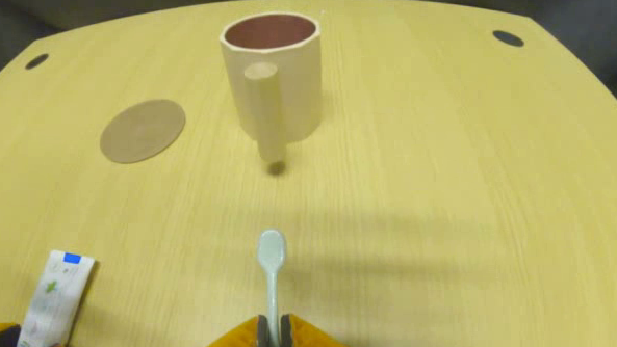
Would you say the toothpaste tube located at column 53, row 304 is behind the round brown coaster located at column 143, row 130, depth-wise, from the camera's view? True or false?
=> False.
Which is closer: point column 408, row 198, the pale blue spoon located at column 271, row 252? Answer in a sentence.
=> Weighing point column 408, row 198 against the pale blue spoon located at column 271, row 252 for camera distance, the nearer is the pale blue spoon located at column 271, row 252.
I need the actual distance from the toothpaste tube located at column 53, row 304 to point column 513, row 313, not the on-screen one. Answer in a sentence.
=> In the real scene, the toothpaste tube located at column 53, row 304 and point column 513, row 313 are separated by 333 mm, point to point.
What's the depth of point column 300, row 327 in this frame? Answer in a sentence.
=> From the viewpoint of this photo, point column 300, row 327 is 129 mm away.
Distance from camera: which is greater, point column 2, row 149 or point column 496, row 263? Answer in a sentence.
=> Of point column 2, row 149 and point column 496, row 263, the camera is farther from point column 2, row 149.
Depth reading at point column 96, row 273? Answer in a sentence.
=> From the look of it, point column 96, row 273 is 205 mm from the camera.
